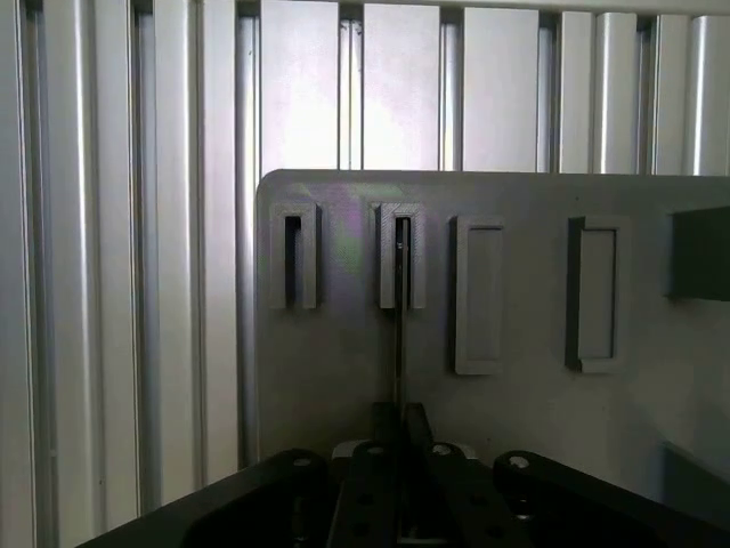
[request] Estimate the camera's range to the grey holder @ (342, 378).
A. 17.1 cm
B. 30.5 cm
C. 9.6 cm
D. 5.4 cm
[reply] A
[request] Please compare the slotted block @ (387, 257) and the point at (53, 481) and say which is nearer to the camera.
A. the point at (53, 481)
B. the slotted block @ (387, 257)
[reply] B
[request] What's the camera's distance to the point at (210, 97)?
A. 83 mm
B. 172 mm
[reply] B
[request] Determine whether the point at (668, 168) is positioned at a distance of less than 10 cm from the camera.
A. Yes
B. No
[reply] B
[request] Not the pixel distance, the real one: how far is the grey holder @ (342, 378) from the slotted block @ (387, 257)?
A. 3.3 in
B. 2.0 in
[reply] B
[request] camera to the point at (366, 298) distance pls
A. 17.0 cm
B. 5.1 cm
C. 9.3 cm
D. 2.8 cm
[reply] A
